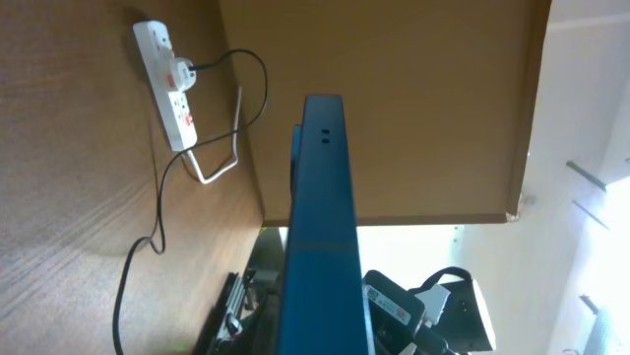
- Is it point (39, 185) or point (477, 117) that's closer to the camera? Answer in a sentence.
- Point (39, 185) sits closer.
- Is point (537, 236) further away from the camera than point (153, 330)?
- Yes.
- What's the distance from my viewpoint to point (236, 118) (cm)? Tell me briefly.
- Maybe 87.2 cm.
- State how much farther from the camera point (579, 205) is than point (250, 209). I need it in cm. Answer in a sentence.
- The gap is 153.8 cm.
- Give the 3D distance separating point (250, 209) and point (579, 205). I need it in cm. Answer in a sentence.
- The distance is about 272.7 cm.
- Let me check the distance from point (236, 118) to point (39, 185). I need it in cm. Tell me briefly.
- About 58.5 cm apart.
